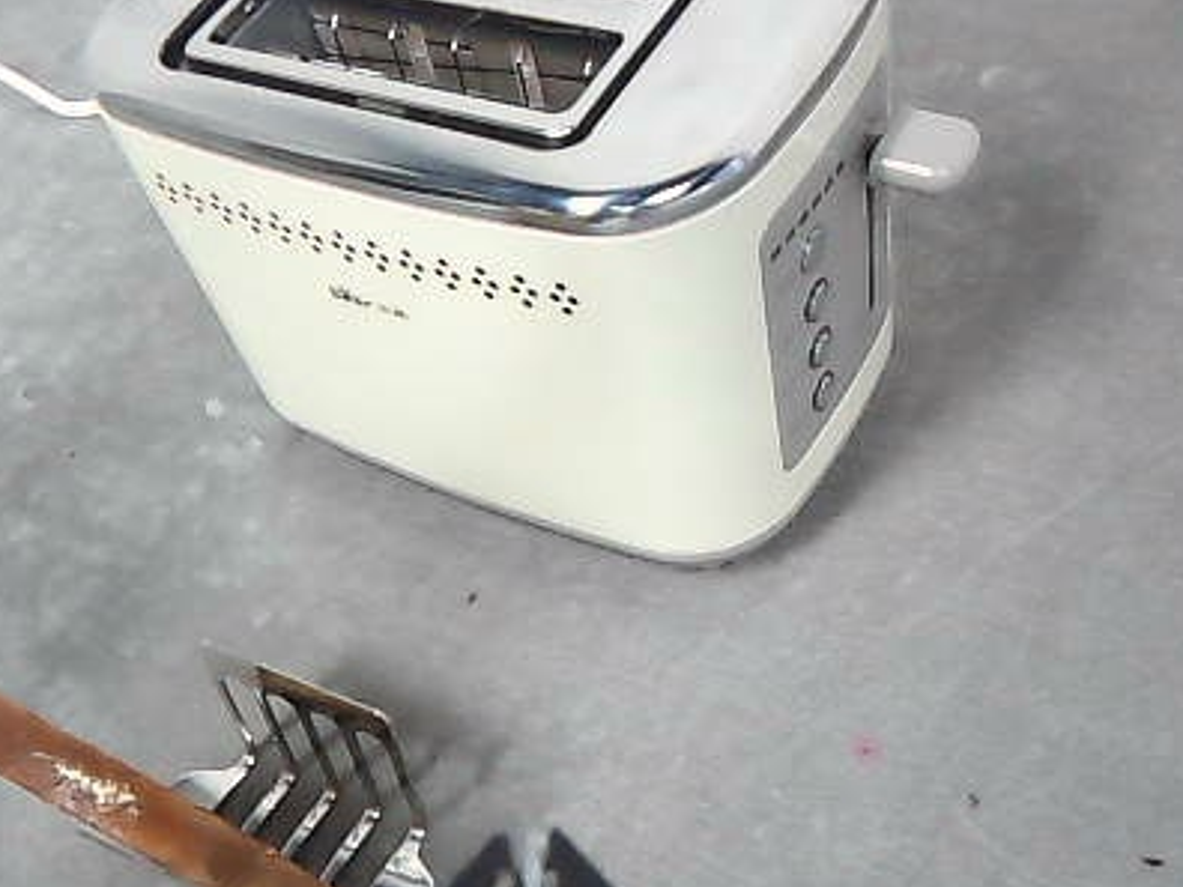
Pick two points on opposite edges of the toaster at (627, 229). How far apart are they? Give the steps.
Real span ≈ 24.1 cm
Edge pixels: (168, 229), (888, 229)
Span in the image = 888 - 168 = 720 px
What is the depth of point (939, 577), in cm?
47.1
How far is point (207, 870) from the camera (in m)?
0.343
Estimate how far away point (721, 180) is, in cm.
34.8
